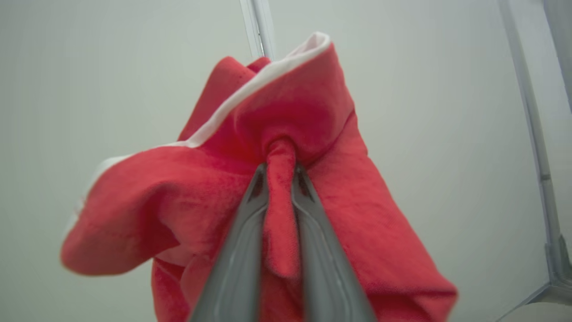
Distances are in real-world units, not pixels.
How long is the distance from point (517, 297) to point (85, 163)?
4.310 ft

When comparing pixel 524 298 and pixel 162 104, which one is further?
pixel 524 298

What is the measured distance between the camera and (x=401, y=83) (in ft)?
2.000

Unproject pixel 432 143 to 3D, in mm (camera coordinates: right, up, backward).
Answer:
(421, 24, -632)

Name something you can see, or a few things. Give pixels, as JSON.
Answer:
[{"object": "red garment", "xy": [201, 197]}]

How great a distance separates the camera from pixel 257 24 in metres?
0.504

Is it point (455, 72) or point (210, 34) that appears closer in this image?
point (210, 34)

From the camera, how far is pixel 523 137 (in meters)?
0.689

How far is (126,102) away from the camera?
0.432 m

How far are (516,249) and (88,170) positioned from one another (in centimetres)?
123.9

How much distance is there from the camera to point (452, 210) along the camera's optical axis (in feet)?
2.123

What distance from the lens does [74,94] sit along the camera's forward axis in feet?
1.335

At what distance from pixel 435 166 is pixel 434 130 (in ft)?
0.339

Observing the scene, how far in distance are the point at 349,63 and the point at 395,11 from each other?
0.219m

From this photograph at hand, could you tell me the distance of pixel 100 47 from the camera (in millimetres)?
423

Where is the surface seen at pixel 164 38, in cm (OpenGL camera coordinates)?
(-26.0, 23.9, -45.4)

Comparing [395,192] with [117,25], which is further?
[395,192]

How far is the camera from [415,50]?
24.44 inches
